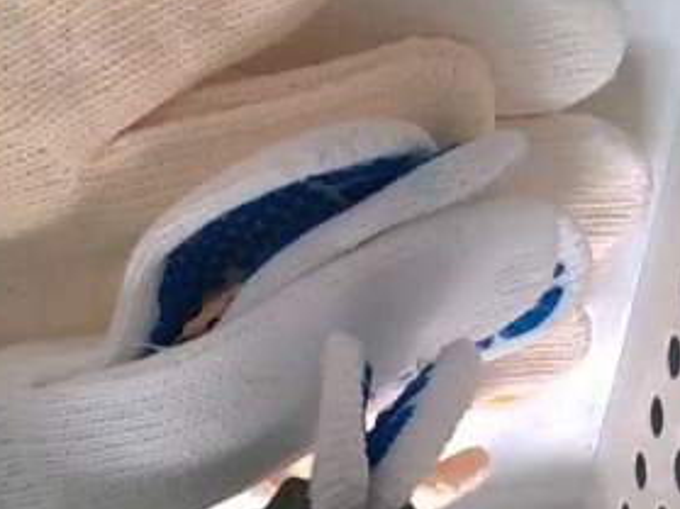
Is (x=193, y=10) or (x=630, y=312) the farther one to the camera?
(x=630, y=312)

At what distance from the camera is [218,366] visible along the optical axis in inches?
5.17

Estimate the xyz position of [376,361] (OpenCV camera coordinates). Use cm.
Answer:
(0.5, 1.5, 13.4)

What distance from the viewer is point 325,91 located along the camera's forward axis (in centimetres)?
13.7

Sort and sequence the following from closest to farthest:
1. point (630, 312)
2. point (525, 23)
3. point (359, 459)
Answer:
1. point (359, 459)
2. point (525, 23)
3. point (630, 312)

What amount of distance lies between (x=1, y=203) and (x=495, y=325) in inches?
2.87

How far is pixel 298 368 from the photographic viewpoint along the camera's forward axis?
13.3 centimetres

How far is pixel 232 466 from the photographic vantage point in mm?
137

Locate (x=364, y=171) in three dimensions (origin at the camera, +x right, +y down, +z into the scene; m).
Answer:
(0.003, -0.011, 0.132)

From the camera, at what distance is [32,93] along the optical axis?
0.134 metres

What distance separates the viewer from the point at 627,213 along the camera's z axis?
162 millimetres

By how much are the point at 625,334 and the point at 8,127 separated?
127 millimetres

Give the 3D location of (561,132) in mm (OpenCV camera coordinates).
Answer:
(35, -19, 152)

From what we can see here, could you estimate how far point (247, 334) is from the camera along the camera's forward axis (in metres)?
0.131

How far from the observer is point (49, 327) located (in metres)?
0.158

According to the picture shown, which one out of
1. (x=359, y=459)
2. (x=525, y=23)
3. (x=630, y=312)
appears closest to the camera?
(x=359, y=459)

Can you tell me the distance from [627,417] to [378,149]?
99 millimetres

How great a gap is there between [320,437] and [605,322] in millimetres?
89

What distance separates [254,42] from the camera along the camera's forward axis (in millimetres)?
136

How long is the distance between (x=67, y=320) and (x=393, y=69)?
6.7 centimetres

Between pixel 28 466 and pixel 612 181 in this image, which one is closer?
pixel 28 466
